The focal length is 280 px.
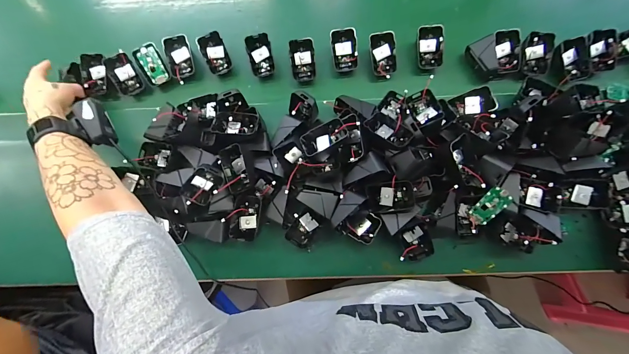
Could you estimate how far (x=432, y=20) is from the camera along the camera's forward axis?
63.7 cm

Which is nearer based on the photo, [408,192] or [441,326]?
[441,326]

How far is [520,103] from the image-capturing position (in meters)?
0.432

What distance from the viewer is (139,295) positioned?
0.225 meters

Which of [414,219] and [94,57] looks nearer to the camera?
[414,219]

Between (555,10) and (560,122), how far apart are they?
303mm

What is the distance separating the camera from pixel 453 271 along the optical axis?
44.9 centimetres

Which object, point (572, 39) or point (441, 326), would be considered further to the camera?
point (572, 39)

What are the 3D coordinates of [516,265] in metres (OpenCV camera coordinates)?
(0.312, 0.137, 0.439)

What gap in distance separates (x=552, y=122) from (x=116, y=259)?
590 millimetres

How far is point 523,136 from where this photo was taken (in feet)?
1.387

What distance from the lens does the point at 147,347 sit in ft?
0.629

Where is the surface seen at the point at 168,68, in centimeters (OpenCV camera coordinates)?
(-26.1, -19.4, 50.7)

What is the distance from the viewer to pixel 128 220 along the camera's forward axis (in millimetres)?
285

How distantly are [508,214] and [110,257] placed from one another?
496mm

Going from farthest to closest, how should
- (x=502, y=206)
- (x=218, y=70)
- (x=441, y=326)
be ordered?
(x=218, y=70), (x=502, y=206), (x=441, y=326)

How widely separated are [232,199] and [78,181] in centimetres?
19.3

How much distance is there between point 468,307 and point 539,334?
6.0 cm

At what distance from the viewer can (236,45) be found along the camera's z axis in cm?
53.3

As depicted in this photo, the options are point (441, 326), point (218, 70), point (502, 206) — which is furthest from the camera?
point (218, 70)

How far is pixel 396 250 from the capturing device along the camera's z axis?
0.435 meters

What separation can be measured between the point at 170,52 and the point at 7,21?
1.310 meters

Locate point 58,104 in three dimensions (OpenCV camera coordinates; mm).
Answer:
(-371, -104, 409)
